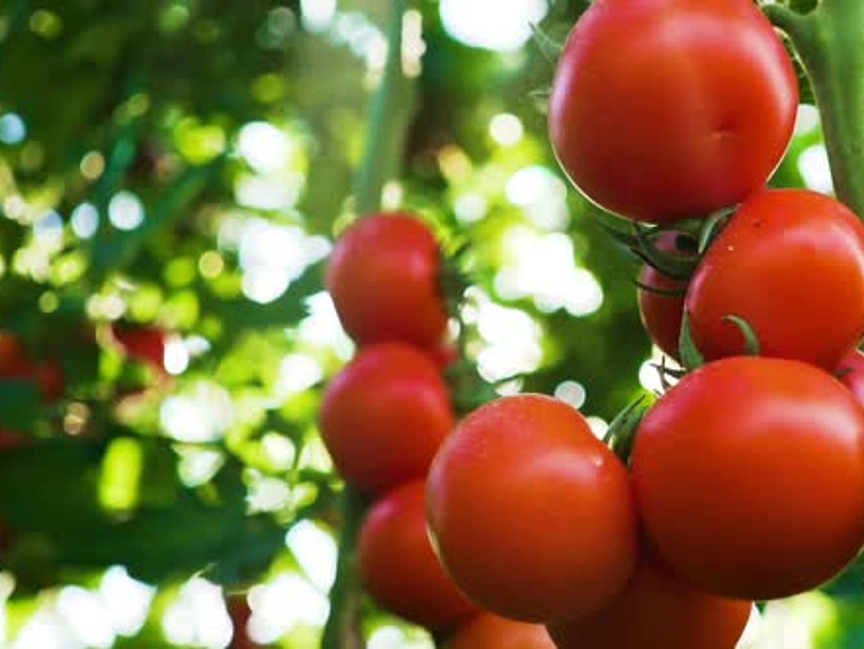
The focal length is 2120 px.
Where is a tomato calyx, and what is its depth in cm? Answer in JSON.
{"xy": [626, 427], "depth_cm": 63.6}
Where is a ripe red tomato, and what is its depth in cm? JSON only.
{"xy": [757, 477], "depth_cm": 57.2}
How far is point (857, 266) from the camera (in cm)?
59.2
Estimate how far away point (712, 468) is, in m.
0.574
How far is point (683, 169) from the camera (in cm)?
61.8
